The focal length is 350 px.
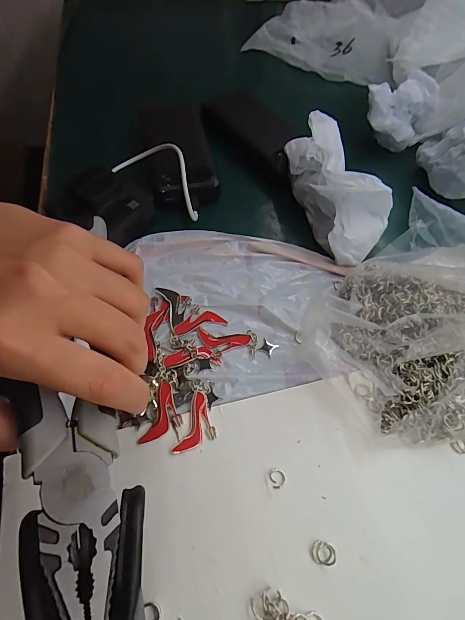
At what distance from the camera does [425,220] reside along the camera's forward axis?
0.33 metres

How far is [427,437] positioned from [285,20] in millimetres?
623

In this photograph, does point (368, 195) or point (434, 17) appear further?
point (434, 17)

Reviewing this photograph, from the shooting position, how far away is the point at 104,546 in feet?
0.44

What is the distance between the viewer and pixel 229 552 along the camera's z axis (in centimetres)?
22.4

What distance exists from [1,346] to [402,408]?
0.26m

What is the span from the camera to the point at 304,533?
0.757ft

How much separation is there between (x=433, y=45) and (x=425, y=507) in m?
0.51

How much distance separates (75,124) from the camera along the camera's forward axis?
834 mm

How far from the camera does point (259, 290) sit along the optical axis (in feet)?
1.07

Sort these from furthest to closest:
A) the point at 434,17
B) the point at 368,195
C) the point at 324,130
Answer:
the point at 434,17 → the point at 324,130 → the point at 368,195

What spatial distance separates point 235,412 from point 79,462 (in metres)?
0.14

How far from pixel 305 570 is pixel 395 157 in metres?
0.47

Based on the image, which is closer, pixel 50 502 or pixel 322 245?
pixel 50 502

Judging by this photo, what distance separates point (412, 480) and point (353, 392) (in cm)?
7.2

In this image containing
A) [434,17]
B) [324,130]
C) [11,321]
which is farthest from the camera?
[434,17]

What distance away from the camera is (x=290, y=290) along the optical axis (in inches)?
12.90

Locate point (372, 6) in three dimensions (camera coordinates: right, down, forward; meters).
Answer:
(0.219, -0.476, 0.542)

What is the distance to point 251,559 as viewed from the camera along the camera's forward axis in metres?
0.22

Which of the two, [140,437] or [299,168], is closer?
[140,437]

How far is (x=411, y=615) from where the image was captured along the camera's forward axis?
21.3 cm

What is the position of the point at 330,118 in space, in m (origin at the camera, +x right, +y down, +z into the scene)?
(0.096, -0.188, 0.340)

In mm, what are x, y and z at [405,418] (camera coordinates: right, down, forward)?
(132, 83, 264)
